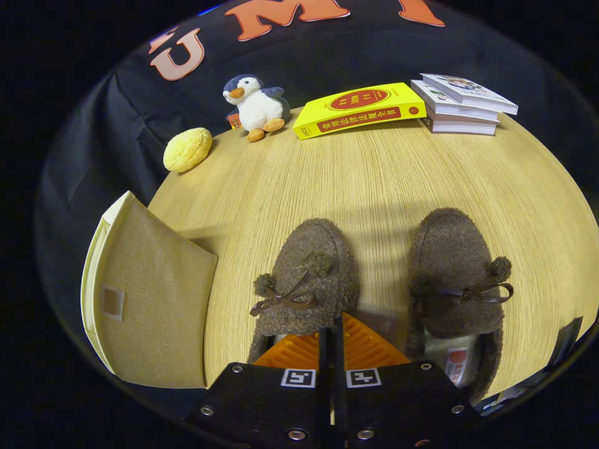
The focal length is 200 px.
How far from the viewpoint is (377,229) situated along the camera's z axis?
0.222 meters

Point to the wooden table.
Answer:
(387, 181)

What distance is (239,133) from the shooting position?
0.560 meters

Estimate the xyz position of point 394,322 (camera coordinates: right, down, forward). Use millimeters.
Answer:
(87, 108, 160)

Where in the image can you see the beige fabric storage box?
(143, 299)

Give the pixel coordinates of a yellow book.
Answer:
(359, 109)

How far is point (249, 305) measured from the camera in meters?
0.230

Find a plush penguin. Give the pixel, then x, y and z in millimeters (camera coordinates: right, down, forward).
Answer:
[256,107], at (-118, -326, 417)

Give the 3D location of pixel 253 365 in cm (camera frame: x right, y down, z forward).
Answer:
(-2.4, 7.0, 6.8)

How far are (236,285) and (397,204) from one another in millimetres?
239

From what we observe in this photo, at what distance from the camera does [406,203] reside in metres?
0.224

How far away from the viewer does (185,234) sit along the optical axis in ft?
1.220

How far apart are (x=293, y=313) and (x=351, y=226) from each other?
0.481 feet

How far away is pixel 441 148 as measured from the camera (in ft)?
0.815

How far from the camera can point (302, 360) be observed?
8.1 cm

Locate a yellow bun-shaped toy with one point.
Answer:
[187,149]

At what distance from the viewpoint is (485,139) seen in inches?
8.80

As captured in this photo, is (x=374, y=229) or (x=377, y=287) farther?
(x=374, y=229)

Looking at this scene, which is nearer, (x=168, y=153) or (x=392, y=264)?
(x=392, y=264)

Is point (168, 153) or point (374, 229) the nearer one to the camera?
point (374, 229)

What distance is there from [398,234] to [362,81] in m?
0.596
